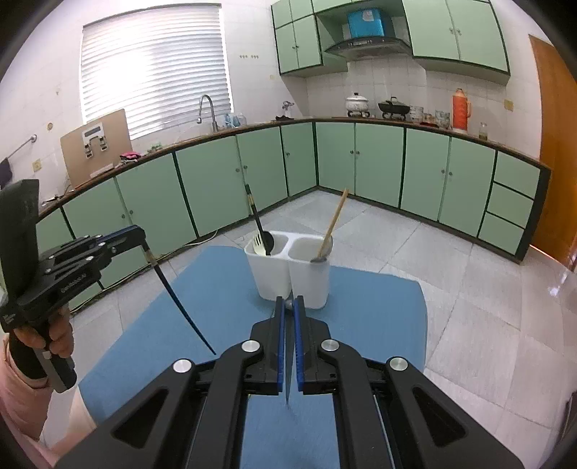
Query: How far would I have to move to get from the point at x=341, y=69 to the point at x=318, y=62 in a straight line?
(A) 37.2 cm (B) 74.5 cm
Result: (A)
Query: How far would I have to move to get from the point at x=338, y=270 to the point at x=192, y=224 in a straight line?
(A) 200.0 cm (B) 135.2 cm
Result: (B)
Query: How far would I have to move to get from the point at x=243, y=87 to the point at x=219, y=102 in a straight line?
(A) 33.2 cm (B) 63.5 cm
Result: (A)
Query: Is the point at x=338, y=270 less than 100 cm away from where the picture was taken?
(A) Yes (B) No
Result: (A)
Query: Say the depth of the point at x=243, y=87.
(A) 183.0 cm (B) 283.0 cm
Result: (A)
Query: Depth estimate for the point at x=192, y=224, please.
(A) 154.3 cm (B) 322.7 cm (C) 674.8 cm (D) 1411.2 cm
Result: (A)
